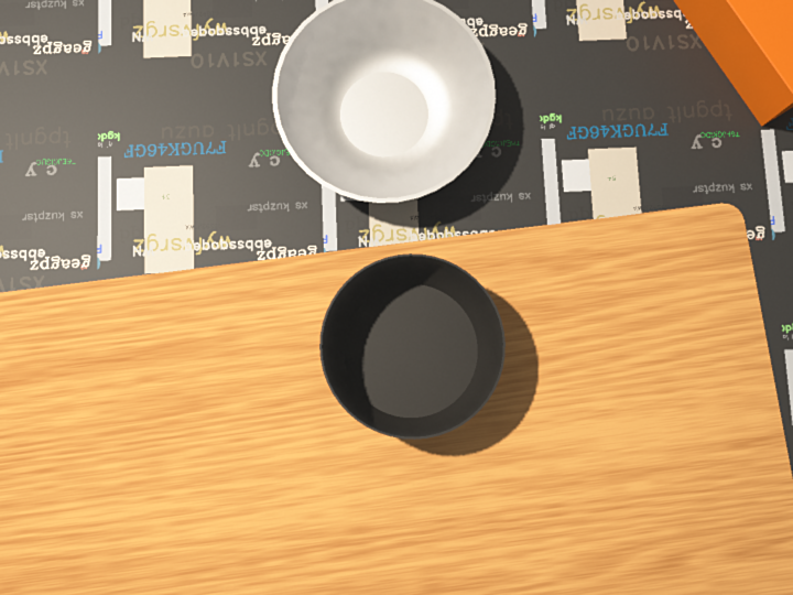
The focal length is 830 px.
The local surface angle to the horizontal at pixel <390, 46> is 38 degrees.
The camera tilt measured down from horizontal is 82 degrees.
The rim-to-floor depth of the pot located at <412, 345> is 46 millimeters.
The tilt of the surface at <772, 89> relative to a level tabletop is 90 degrees.
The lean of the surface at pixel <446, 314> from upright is 90 degrees.
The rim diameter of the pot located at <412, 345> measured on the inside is 118 millimeters.
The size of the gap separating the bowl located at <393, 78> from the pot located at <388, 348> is 37 millimeters.
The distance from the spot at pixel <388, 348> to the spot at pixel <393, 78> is 198 millimeters.
